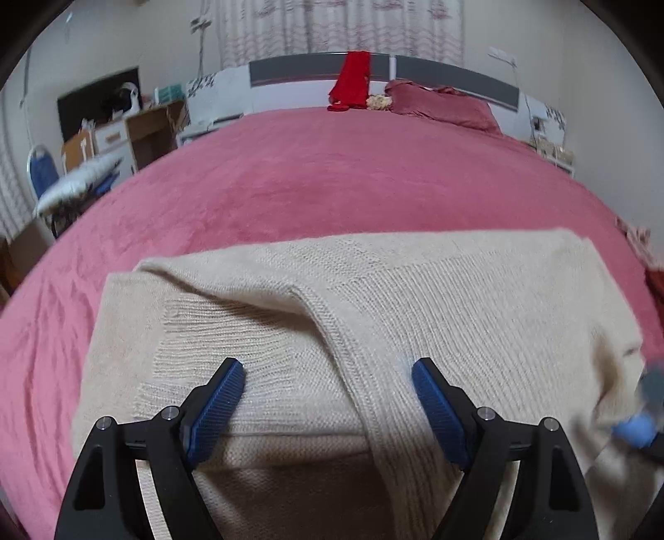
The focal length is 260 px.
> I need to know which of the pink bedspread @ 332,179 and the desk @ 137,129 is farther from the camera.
That's the desk.
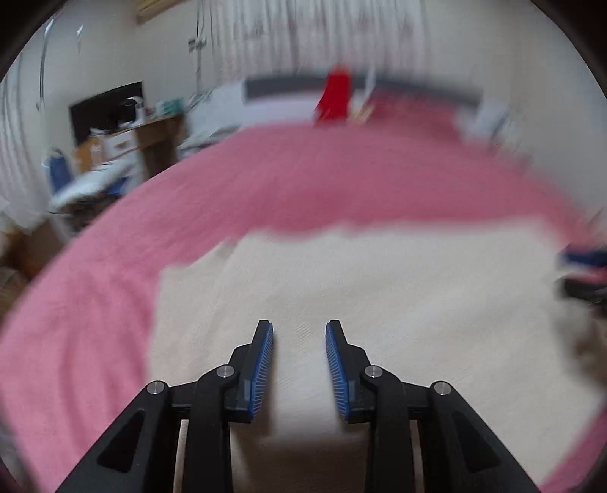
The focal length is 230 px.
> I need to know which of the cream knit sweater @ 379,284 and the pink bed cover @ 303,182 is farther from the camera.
That's the pink bed cover.
